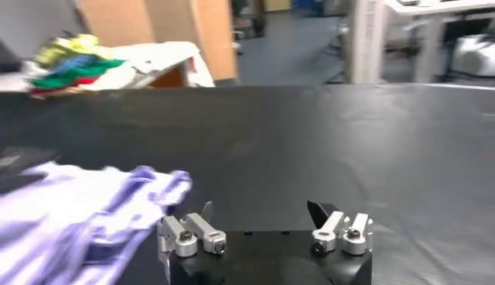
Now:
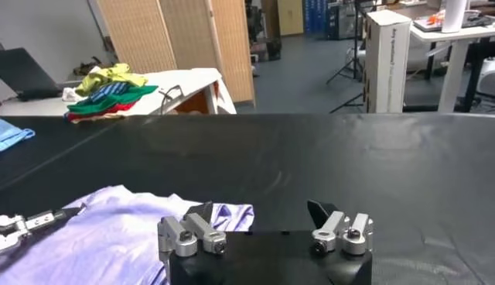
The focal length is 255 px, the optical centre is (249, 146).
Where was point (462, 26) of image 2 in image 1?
[439, 1]
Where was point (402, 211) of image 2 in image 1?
[353, 176]
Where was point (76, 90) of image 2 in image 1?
[38, 64]
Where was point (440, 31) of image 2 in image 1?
[417, 5]
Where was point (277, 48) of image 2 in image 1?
[261, 24]
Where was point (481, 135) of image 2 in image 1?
[438, 105]
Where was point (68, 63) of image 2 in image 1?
[35, 37]
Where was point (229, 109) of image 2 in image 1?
[206, 85]
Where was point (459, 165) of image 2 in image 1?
[414, 133]
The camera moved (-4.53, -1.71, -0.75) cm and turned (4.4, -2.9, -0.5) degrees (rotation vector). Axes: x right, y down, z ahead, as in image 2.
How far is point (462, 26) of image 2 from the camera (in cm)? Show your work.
In image 1: (439, 1)
Lens distortion: small
With the camera's turn undone = (439, 1) rotated by (-4.4, 2.9, 0.5) degrees = (453, 22)
Parallax in x = 453 - 462 = -9 px, too small to triangulate
Depth by eye ~ 106.0 cm
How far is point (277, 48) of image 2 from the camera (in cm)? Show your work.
In image 1: (261, 24)
Lens distortion: small
With the camera's turn undone = (261, 24) rotated by (-4.4, 2.9, 0.5) degrees = (274, 47)
Parallax in x = 274 - 277 = -3 px, too small to triangulate
Depth by eye ~ 479.8 cm
